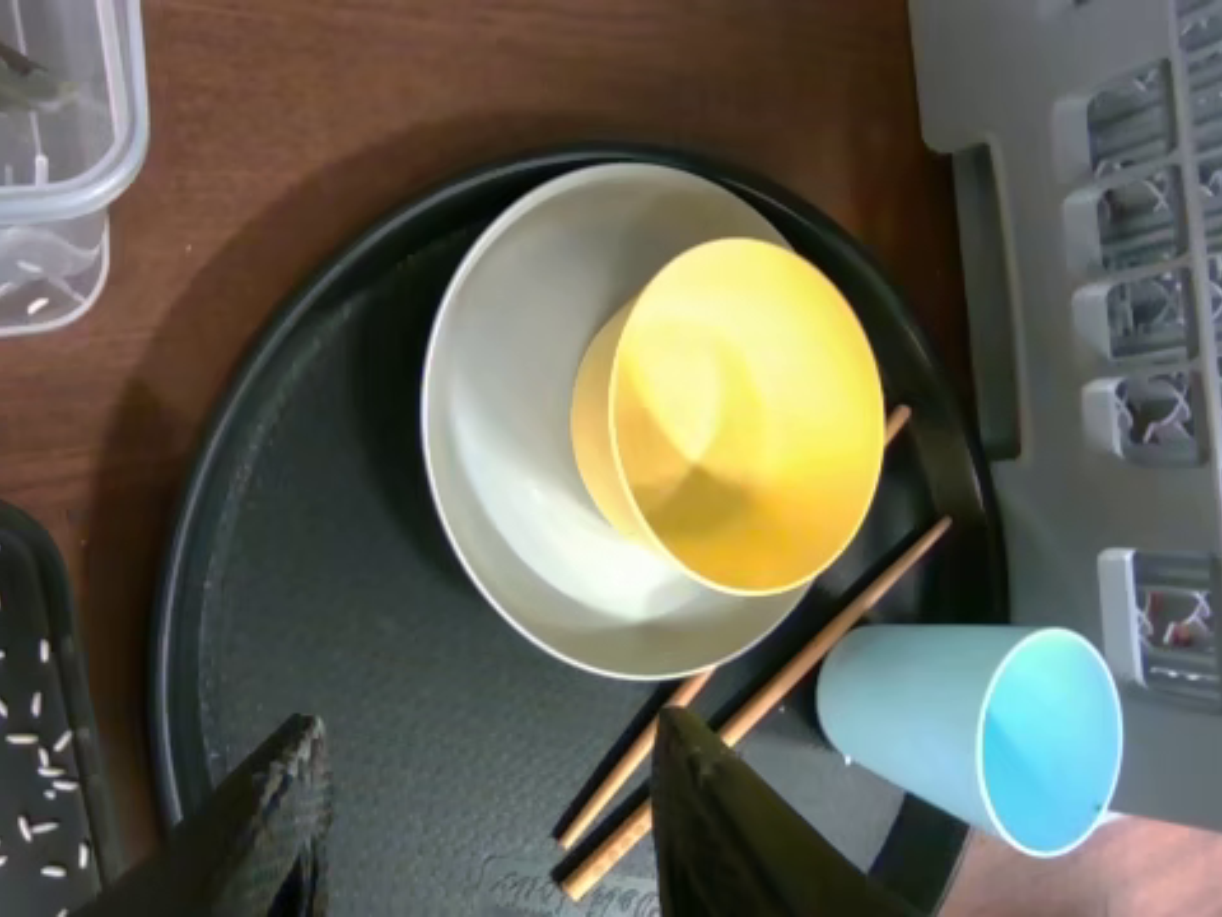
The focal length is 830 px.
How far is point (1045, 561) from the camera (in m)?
0.367
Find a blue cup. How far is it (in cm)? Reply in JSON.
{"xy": [968, 709], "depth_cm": 28.0}
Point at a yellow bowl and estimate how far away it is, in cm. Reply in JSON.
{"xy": [726, 406], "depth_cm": 33.2}
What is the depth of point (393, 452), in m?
0.282
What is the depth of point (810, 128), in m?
0.373
